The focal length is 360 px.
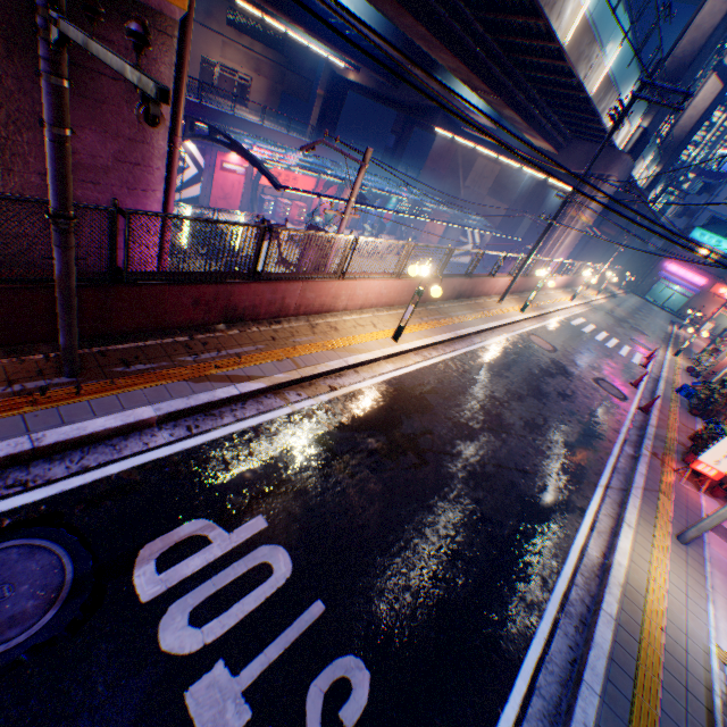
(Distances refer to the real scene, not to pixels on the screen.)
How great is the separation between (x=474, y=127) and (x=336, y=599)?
590 cm

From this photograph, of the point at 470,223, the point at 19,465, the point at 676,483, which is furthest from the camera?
the point at 470,223

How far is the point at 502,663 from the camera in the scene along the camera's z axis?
184 inches

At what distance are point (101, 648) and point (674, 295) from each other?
2649 inches

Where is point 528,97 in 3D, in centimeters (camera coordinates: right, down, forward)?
(907, -1461, 1994)

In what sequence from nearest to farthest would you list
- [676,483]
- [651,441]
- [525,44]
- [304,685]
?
[304,685] → [676,483] → [651,441] → [525,44]

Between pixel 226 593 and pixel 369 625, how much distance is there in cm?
176

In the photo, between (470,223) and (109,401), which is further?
(470,223)

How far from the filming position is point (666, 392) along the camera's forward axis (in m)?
16.9

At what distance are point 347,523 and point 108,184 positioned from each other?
6910mm

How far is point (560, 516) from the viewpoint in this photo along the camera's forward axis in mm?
7410

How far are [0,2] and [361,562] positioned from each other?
840cm

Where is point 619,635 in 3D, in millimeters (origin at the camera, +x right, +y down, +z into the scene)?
(3834, 4073, 5441)

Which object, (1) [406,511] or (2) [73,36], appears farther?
(1) [406,511]

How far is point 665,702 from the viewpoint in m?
4.88

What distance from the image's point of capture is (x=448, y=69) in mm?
17328

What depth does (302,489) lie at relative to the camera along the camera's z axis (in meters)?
5.59

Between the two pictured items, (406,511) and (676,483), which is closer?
(406,511)

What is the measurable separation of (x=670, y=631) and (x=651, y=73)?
56.1 feet

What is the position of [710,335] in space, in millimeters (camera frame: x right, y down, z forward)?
(43528, -3491, 45594)

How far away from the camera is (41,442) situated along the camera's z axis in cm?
445

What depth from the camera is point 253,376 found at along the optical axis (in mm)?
6871

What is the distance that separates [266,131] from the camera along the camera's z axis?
28922 millimetres
